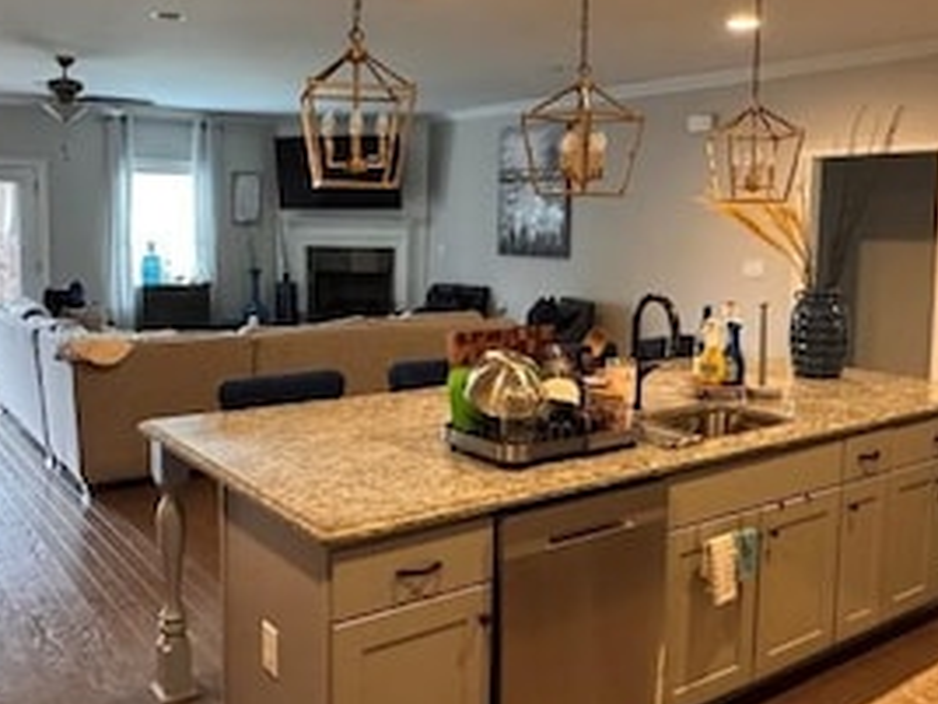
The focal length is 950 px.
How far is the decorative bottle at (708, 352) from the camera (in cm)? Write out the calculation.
Edge pixels: (710, 306), (710, 389)
Real span: about 29.2 cm
Span in pixels = 389 - 306 = 83 px
Depth = focal length * real span / span in pixels = 950 * 29.2 / 83 = 334.2 cm
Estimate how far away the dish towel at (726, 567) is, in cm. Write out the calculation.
Edge pixels: (727, 531), (727, 605)
Real span: about 21.7 cm
Span in pixels = 605 - 531 = 74 px
Depth = focal length * real span / span in pixels = 950 * 21.7 / 74 = 278.6 cm
